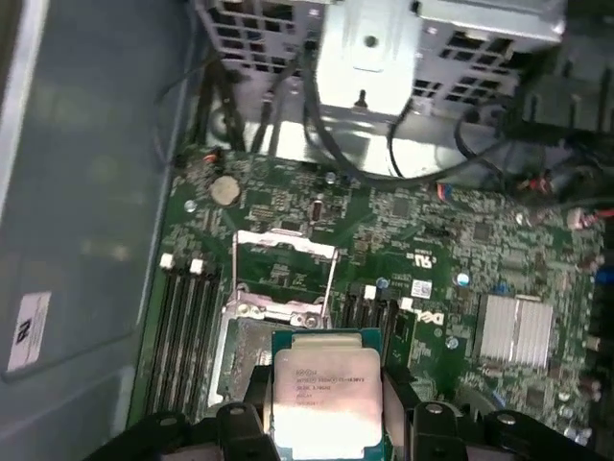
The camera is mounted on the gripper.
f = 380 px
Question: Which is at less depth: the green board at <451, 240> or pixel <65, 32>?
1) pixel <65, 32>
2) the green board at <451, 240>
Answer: 1)

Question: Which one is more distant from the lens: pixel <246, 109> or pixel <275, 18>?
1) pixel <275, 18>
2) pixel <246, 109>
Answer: 2)

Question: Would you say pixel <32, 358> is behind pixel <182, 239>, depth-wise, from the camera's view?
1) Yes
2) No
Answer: 2)

